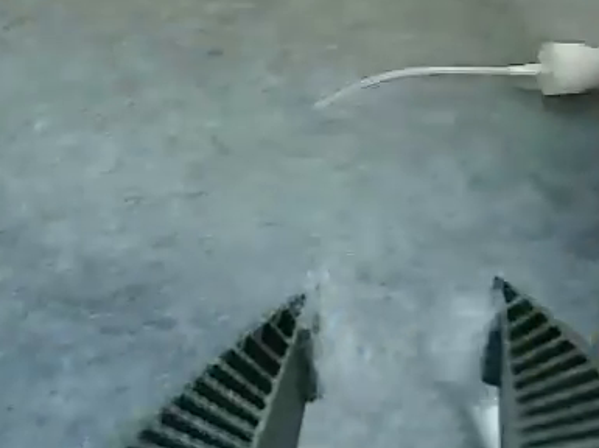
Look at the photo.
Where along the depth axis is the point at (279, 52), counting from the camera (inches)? 13.1 inches
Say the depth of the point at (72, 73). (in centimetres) 32.9 centimetres
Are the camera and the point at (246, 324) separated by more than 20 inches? no
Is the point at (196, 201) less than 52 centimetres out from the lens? yes
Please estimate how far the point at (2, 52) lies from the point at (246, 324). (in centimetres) 18.7 centimetres
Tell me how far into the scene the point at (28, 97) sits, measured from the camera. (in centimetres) 32.2 centimetres
